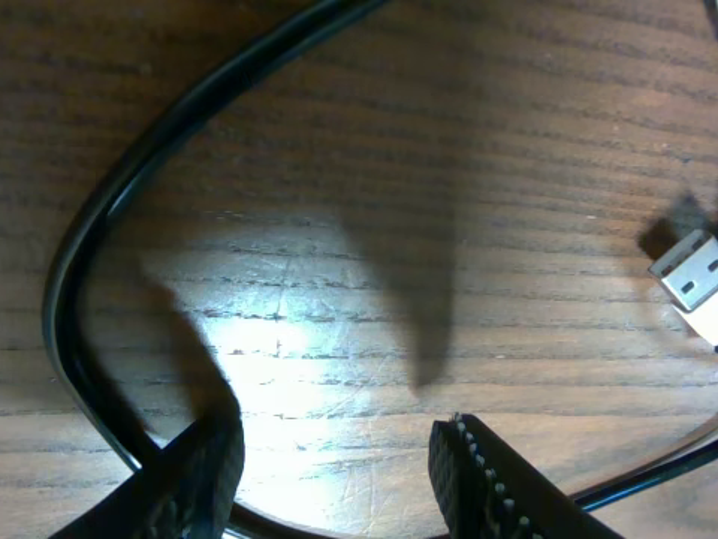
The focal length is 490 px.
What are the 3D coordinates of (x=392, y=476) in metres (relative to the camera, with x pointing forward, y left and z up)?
(0.119, -0.008, -0.051)

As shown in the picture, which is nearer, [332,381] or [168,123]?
[168,123]

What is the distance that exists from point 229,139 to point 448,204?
0.037m

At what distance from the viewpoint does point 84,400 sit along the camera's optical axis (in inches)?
3.15

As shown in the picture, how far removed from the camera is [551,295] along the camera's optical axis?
10.1cm

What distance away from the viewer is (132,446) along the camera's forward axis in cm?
8.8

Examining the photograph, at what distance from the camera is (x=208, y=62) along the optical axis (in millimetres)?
61

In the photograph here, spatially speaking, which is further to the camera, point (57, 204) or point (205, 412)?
point (205, 412)

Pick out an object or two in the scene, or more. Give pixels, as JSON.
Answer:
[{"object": "black cable", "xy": [62, 300]}]

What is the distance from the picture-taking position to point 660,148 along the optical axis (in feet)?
0.294

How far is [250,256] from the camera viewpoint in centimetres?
7.7

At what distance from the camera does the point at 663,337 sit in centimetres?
12.0

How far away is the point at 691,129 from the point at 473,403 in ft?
0.227

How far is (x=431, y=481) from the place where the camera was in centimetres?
11.6

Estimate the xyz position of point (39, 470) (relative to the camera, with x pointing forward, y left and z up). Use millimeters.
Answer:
(87, 60, -38)

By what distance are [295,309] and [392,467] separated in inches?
2.16

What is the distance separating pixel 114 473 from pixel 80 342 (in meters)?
0.033
